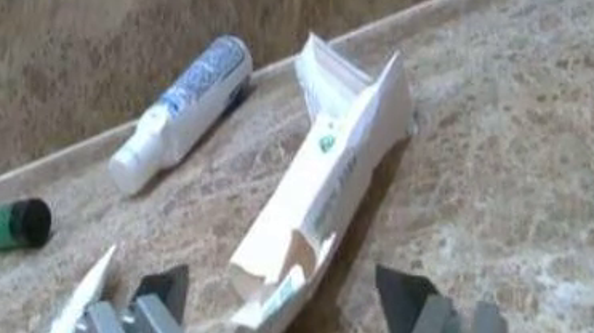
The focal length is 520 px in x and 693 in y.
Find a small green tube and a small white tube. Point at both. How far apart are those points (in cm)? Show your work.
Small green tube: pixel (20, 224), depth: about 36.9 cm
Small white tube: pixel (168, 128), depth: about 38.2 cm
Offset across the image: about 11.6 cm
Depth offset = 38.2 - 36.9 = 1.3 cm
Total distance = sqrt(offset across the image^2 + depth offset^2) = sqrt(11.6^2 + 1.3^2) = 11.7 cm
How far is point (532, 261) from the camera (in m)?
0.212
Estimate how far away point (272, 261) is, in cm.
22.7
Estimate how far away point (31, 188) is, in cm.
46.4
